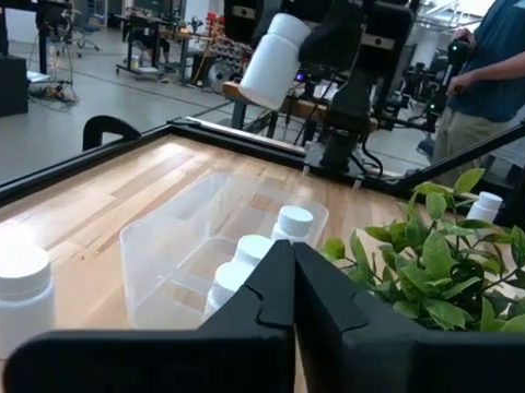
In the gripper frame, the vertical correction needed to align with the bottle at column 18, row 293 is 76 millimeters down.
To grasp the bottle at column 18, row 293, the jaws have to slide left.
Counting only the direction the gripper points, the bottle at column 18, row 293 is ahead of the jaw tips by 91 millimeters.
